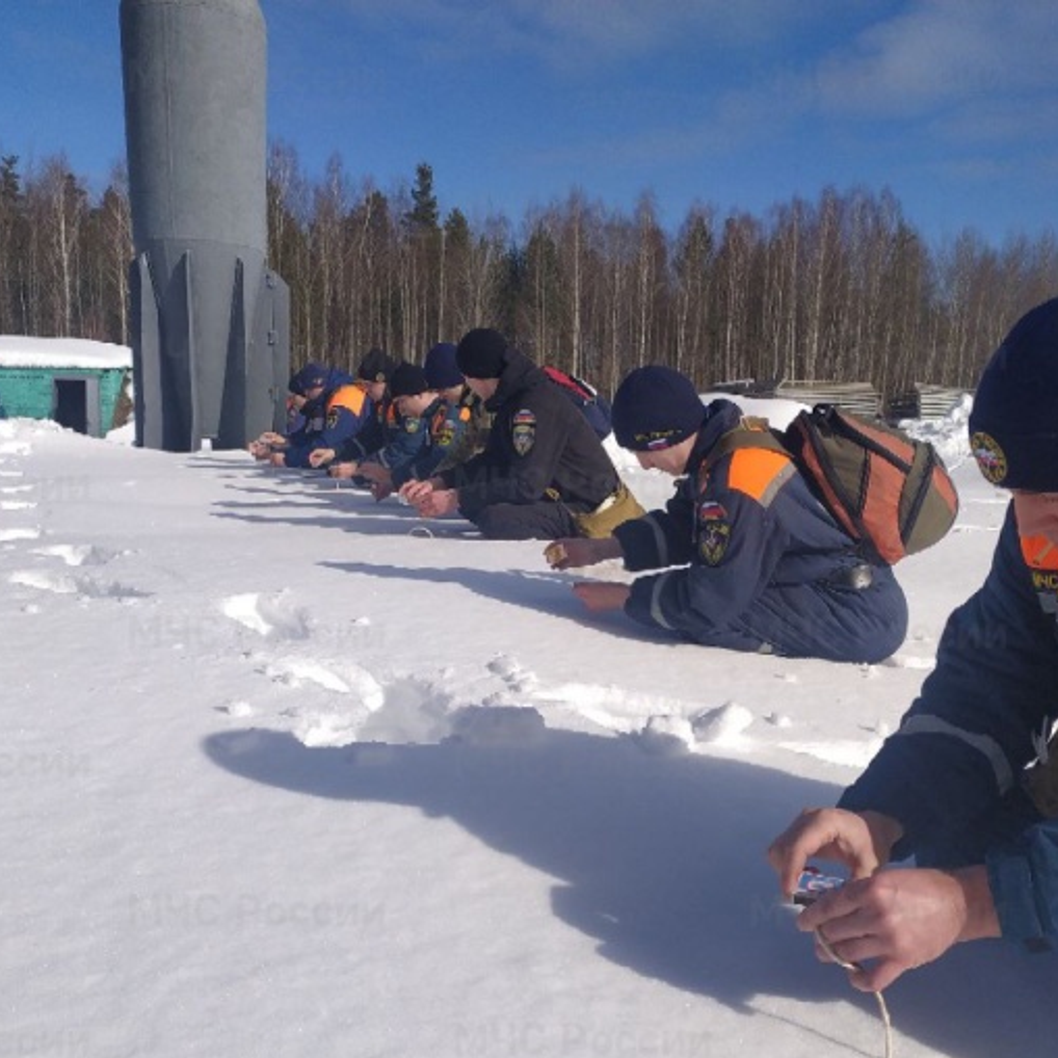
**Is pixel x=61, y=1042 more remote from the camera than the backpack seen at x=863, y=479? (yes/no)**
no

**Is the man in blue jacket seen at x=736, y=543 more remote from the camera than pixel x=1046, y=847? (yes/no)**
yes

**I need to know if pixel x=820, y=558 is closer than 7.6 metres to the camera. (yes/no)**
yes

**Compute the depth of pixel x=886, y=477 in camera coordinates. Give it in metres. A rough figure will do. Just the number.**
3.03

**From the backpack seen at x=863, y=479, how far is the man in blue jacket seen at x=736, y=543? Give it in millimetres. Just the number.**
294

